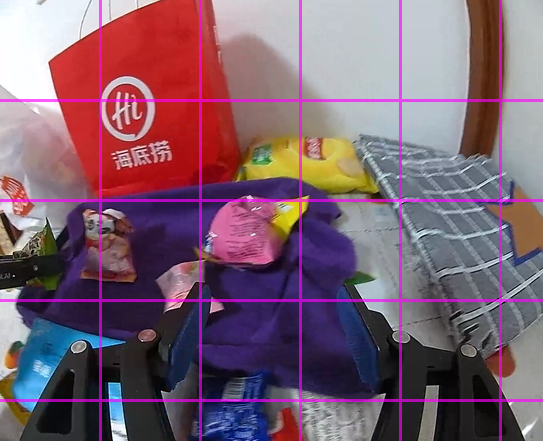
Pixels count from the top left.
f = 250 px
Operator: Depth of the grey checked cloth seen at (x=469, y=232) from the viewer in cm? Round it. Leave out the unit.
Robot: 21
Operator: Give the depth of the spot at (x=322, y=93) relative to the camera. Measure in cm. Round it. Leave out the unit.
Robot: 35
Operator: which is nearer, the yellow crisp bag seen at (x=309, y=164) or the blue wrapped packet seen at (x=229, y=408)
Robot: blue wrapped packet
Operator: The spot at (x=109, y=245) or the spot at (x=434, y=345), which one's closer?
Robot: spot at (x=434, y=345)
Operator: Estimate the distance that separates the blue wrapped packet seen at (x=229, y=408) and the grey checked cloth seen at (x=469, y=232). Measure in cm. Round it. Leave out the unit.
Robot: 28
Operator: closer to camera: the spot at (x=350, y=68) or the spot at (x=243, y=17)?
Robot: spot at (x=243, y=17)
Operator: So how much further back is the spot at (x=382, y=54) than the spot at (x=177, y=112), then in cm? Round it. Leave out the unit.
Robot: 6
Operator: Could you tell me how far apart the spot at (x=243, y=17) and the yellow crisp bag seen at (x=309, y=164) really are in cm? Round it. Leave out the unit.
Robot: 25
